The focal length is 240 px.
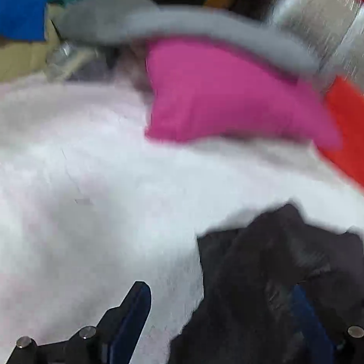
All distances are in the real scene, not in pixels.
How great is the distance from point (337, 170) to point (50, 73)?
79.0cm

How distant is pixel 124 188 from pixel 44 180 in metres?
0.094

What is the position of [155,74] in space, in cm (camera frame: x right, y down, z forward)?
(-4.7, -17.5, 35.6)

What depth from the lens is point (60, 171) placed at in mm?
249

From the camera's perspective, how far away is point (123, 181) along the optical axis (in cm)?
26.7

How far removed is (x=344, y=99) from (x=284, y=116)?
1.824 feet

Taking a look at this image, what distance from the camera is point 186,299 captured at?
0.191m

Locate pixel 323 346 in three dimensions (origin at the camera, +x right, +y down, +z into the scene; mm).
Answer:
(46, 54, 54)

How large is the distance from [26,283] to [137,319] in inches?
5.49

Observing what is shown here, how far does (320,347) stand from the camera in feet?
0.184

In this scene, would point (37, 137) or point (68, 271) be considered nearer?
point (68, 271)

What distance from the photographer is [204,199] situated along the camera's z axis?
29.1cm

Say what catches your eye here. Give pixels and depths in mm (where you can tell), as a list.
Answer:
- dark garment (258, 324)
- pink folded cloth (227, 97): 324 mm

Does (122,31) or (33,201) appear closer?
(33,201)

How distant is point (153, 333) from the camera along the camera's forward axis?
0.161 meters

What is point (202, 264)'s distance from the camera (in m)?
0.224

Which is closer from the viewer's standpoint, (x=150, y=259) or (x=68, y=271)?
(x=68, y=271)

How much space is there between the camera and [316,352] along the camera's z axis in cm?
5.8
